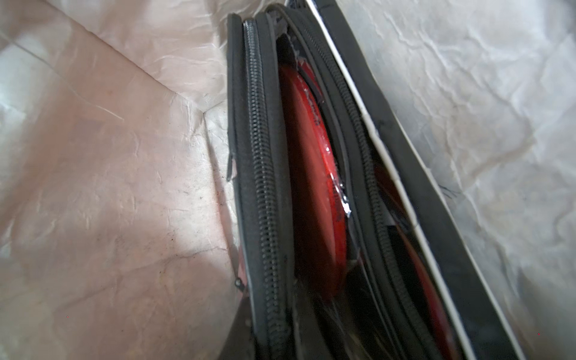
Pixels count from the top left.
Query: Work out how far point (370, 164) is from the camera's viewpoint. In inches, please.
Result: 3.5 in
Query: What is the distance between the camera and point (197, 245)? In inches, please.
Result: 7.6 in
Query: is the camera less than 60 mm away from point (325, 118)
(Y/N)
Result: N
